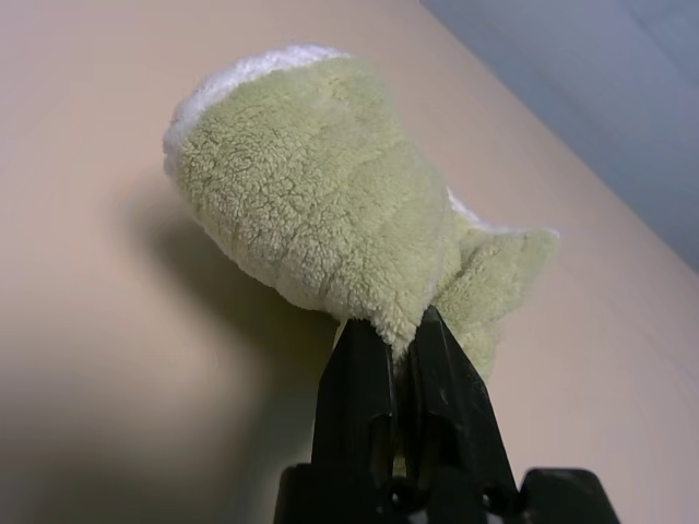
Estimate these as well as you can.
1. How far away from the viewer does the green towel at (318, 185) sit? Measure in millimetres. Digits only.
98
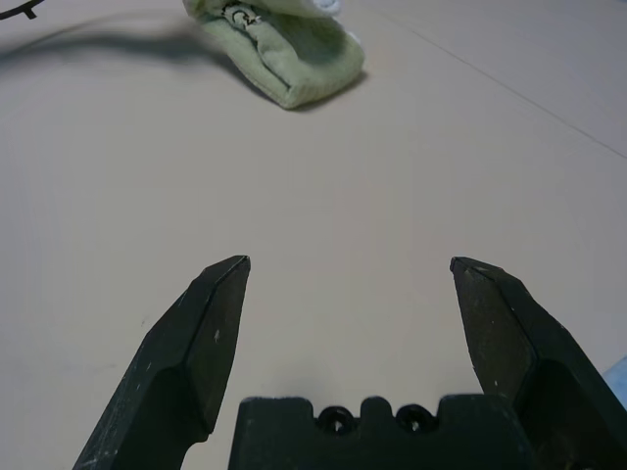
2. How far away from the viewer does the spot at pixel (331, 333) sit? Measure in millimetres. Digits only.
194
